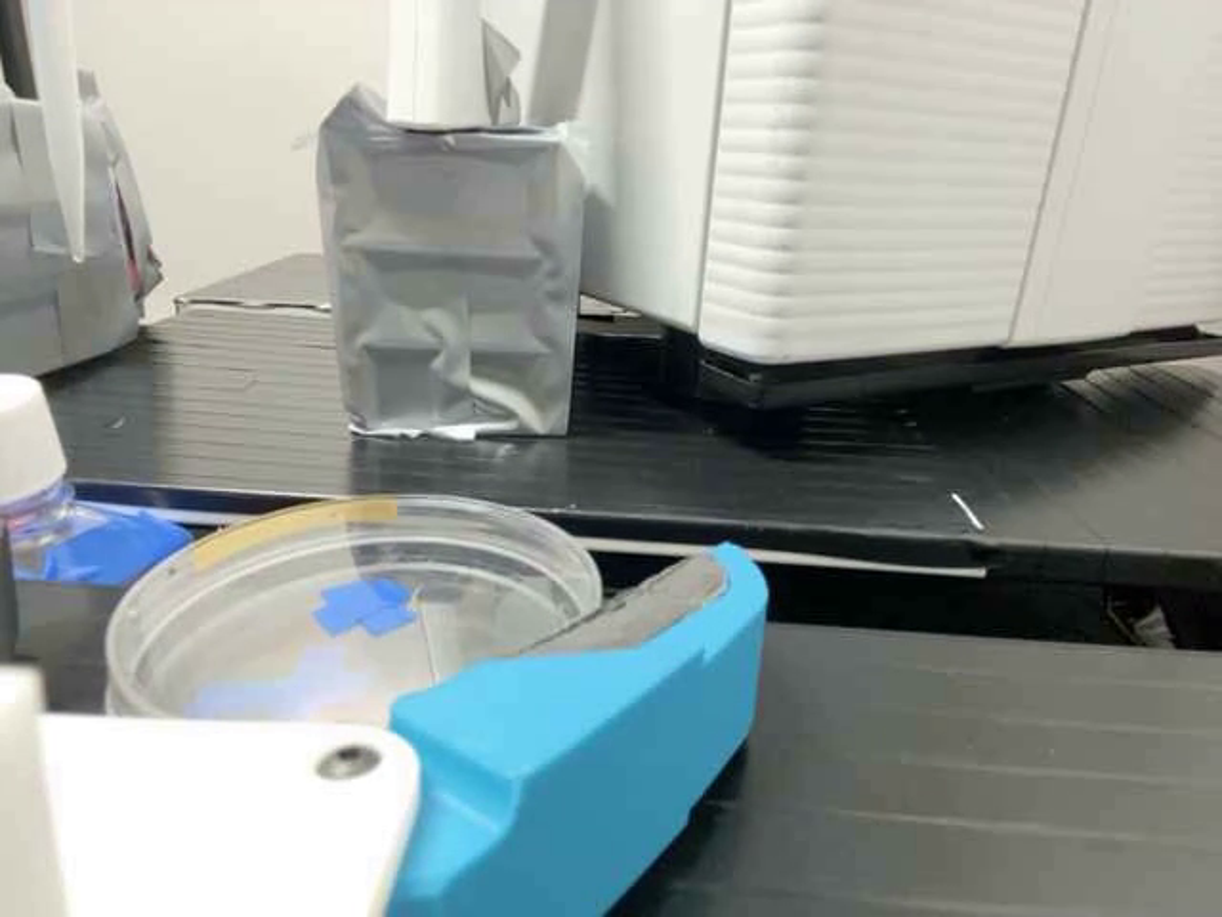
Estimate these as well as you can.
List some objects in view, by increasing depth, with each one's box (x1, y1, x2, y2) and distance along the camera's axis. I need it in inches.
1. clear bottle with white cap: [0, 374, 191, 585], 9.1 in
2. white ribbed machine: [483, 0, 1222, 365], 10.8 in
3. silver tape-covered box: [317, 88, 584, 437], 12.1 in
4. silver tape-covered box: [0, 75, 160, 374], 14.5 in

